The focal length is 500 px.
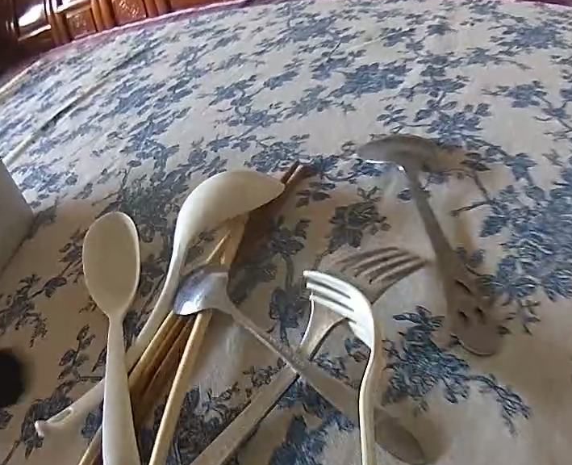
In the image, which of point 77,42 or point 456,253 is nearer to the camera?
point 456,253

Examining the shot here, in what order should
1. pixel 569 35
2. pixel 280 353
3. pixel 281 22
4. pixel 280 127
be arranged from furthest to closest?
pixel 281 22
pixel 569 35
pixel 280 127
pixel 280 353

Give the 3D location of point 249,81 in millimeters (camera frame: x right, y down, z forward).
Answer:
(-34, -131, 414)

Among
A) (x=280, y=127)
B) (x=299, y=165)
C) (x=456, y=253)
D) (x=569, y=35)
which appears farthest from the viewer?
(x=569, y=35)

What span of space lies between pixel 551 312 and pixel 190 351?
0.14 meters

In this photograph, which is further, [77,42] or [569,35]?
[77,42]

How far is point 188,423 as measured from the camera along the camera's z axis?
174mm

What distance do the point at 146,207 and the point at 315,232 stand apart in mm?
115

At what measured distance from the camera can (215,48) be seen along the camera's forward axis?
0.52 m

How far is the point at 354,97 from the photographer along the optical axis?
0.35 metres

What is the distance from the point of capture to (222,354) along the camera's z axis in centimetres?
19.5

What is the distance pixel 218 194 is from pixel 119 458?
131 millimetres

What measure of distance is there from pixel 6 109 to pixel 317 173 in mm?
588

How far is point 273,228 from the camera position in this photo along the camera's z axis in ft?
0.82

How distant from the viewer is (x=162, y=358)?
19.7 cm

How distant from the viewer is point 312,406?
16.7 centimetres

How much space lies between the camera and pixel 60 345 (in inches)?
8.87

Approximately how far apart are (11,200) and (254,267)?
196 mm

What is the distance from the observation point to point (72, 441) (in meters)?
0.18

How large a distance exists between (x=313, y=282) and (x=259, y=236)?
54mm

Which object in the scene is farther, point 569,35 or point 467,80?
point 569,35

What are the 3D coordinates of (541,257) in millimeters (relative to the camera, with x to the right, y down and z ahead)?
(110, 7, 196)

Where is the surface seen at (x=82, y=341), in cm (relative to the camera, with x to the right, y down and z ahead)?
(-10.0, 4.6, 22.3)
